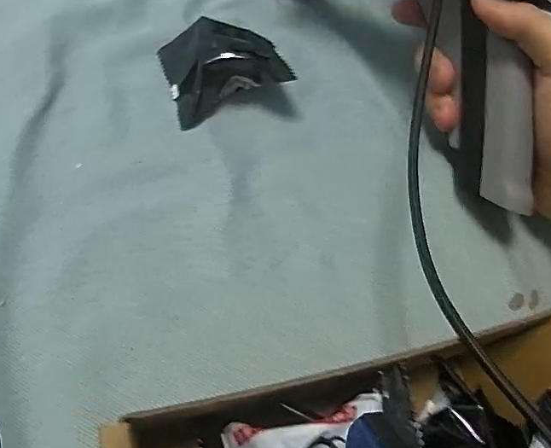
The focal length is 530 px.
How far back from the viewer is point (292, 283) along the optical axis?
24.0 centimetres

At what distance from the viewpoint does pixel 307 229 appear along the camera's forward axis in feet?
0.834

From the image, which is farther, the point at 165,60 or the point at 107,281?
the point at 165,60

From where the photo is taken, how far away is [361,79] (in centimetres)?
30.8

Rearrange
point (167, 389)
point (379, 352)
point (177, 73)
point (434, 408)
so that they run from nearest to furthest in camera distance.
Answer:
point (434, 408) → point (167, 389) → point (379, 352) → point (177, 73)

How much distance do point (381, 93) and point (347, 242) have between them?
10.5 centimetres

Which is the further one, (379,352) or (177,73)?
(177,73)

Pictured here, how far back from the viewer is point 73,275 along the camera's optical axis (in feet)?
0.721

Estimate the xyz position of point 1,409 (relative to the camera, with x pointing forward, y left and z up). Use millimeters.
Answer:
(185, 111, -76)

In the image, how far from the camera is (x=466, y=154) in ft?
0.813

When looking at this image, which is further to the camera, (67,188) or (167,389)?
(67,188)

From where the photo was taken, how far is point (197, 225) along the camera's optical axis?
0.798 feet

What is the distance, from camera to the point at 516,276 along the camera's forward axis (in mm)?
271

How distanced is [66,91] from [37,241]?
0.301ft

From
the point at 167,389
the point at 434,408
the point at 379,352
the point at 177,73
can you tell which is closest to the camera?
the point at 434,408

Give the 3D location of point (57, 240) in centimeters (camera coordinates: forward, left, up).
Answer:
(22.6, 9.9, -0.6)

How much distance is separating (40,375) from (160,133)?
134 mm

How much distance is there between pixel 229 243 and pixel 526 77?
6.45 inches

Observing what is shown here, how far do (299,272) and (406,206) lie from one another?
0.239 ft

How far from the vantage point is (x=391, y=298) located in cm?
24.8

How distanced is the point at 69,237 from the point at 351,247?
0.134 meters

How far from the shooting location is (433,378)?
0.168m

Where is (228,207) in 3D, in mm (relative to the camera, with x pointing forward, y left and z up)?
(250, 22, 8)
